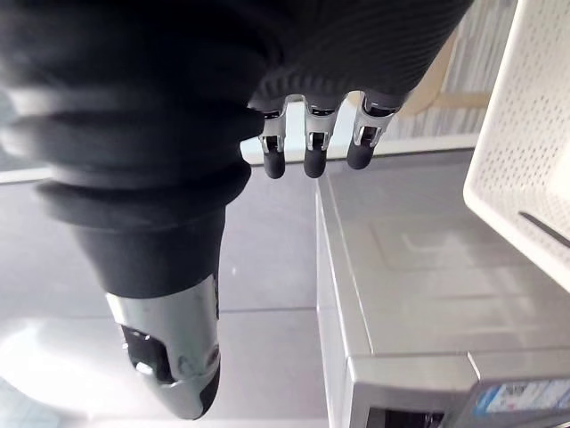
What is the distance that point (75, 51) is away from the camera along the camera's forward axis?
1.52 inches

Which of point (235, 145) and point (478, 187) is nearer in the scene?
point (235, 145)

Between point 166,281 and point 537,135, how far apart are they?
557 mm

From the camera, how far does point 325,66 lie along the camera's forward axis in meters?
0.07

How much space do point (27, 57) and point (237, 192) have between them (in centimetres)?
4.2

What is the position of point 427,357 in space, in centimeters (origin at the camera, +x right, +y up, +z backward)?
(18.5, -16.6, -33.4)

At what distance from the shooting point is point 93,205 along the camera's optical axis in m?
0.05

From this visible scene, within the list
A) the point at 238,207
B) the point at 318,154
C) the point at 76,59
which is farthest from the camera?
the point at 238,207

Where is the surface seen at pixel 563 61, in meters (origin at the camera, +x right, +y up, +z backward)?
(0.386, 0.220, -0.349)

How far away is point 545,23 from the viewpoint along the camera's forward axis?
0.33m

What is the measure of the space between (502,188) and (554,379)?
290 millimetres

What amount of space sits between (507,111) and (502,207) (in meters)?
0.15

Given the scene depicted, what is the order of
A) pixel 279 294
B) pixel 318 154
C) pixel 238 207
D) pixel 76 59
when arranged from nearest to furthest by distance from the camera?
pixel 76 59 → pixel 318 154 → pixel 238 207 → pixel 279 294

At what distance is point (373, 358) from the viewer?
0.34 m

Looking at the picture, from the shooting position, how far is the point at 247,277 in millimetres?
908

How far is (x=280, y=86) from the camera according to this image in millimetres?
81

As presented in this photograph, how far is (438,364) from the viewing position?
0.33 metres

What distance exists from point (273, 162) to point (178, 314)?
148 millimetres

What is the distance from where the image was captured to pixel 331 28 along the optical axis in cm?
6.1

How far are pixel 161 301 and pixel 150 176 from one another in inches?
1.14

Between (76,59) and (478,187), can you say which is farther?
(478,187)

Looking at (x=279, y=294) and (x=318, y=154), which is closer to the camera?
(x=318, y=154)

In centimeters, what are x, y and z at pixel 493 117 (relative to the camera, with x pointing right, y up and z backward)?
(32.5, 16.1, -40.3)
